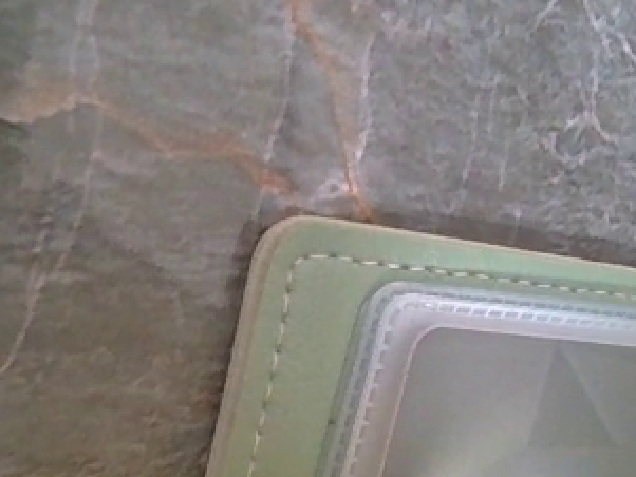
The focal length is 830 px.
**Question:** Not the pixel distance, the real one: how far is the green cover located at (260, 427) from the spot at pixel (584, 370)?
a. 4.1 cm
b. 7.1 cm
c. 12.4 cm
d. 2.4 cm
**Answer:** a. 4.1 cm

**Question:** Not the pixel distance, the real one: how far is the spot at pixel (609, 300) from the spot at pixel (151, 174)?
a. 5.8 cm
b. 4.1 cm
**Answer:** a. 5.8 cm

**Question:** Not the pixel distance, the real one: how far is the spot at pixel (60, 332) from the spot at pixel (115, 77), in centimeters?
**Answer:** 2.2 cm

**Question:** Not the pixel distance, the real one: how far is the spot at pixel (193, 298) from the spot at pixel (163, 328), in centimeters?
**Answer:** 0.4 cm

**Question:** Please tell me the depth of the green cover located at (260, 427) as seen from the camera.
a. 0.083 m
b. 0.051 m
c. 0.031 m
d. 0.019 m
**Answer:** a. 0.083 m

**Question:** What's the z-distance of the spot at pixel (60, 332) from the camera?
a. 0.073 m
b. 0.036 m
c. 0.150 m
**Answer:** a. 0.073 m

